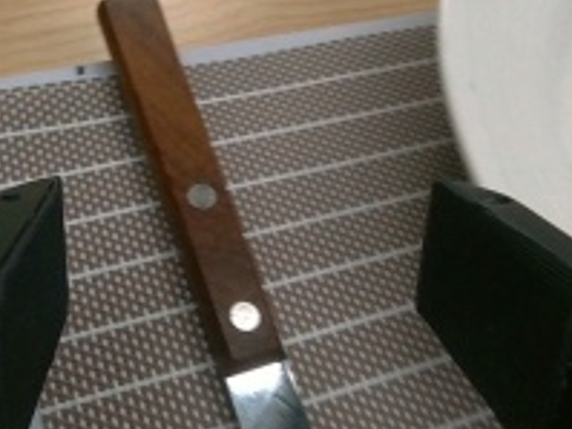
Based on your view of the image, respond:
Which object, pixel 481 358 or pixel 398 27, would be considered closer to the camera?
pixel 481 358

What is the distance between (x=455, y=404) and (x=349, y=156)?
62mm

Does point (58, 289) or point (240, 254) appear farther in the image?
point (240, 254)

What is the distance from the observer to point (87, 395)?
0.388ft

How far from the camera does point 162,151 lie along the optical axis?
0.136 metres

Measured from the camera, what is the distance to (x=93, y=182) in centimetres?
14.0

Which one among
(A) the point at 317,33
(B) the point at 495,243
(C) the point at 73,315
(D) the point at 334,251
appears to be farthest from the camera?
(A) the point at 317,33

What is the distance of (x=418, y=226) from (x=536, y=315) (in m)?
0.074

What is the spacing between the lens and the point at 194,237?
12.8cm

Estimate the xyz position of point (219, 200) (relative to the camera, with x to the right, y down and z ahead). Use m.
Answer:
(-0.015, -0.003, 0.134)

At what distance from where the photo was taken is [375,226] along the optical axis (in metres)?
0.153

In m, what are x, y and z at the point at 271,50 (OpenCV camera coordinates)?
(-0.005, -0.045, 0.172)

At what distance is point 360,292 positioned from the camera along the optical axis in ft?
0.473

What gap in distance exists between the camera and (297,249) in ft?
0.476

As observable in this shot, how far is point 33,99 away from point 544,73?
0.117 m

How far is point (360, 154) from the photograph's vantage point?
162mm

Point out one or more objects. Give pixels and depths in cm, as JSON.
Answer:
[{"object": "striped placemat", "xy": [375, 154], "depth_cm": 16.3}, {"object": "knife", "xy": [214, 266], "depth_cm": 12.7}]

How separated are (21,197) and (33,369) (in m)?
0.025
